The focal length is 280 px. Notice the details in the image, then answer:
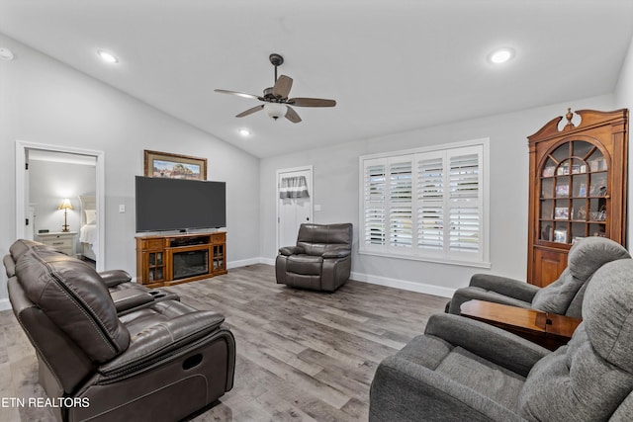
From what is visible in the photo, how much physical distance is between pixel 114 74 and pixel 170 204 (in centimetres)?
209

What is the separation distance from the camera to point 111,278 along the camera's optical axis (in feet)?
9.21

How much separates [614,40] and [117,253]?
647 cm

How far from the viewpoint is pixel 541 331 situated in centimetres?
155

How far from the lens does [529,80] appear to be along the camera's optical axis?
292cm

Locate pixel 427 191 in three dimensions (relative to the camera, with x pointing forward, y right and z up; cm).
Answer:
(420, 166, 29)

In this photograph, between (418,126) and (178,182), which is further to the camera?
(178,182)

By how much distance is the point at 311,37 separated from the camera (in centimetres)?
273

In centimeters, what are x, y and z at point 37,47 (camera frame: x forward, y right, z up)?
(380, -376, 220)

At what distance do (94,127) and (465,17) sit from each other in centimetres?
509

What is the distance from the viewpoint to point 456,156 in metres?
3.97

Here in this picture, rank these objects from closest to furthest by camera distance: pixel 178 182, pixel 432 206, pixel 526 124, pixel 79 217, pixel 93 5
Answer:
pixel 93 5 < pixel 526 124 < pixel 432 206 < pixel 178 182 < pixel 79 217

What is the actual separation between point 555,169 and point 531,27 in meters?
1.41

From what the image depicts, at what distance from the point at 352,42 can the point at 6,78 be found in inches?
175

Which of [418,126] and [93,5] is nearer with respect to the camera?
[93,5]

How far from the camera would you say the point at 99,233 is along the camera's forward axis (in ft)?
14.4

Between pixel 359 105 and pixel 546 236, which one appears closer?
pixel 546 236

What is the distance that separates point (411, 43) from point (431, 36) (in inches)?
7.3

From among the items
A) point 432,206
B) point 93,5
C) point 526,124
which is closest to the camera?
point 93,5

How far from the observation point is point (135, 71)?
3.96m

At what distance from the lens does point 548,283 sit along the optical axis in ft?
9.34

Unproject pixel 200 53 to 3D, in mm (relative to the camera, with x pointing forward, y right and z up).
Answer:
(3342, -1378, 1864)

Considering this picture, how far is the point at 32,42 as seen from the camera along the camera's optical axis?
3688mm
